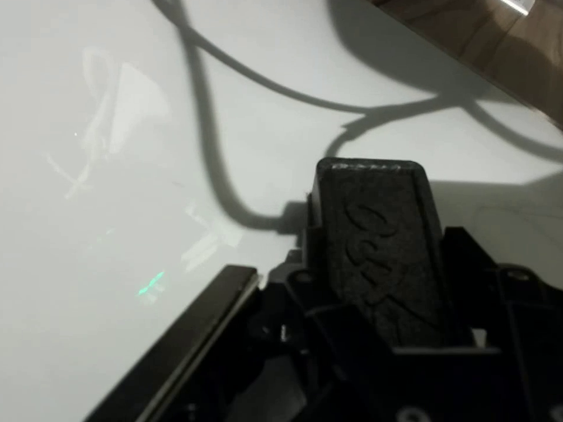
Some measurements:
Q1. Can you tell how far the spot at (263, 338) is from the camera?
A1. 11.8 centimetres

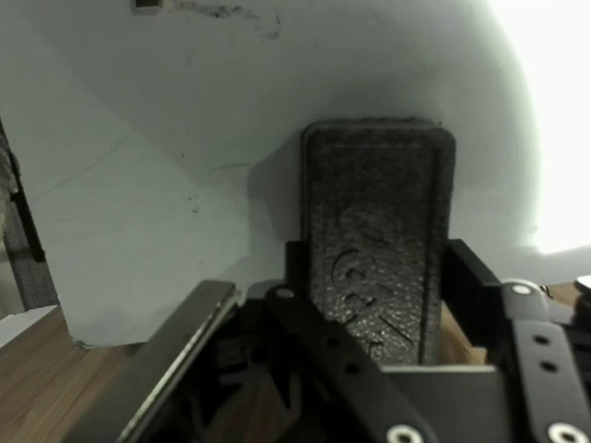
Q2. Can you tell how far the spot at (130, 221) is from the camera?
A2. 19.4 centimetres

